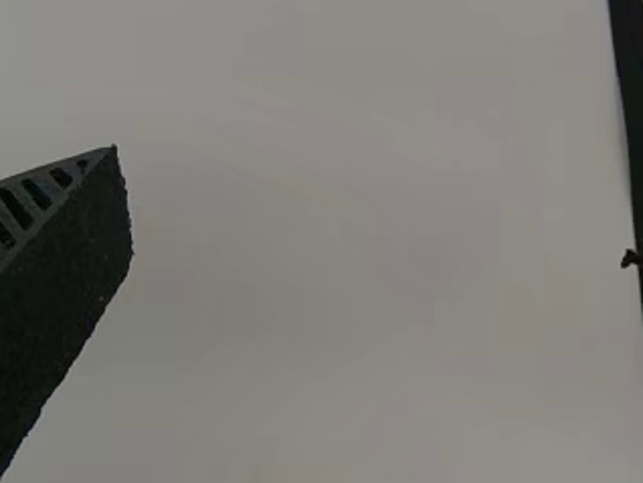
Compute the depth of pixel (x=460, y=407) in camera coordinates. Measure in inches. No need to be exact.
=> 14
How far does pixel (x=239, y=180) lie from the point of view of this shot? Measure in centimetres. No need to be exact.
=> 43
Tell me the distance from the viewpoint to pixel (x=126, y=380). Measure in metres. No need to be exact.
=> 0.37
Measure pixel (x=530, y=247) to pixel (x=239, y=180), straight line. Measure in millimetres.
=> 157
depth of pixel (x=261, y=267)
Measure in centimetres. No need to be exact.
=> 40
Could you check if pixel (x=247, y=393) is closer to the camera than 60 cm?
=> yes
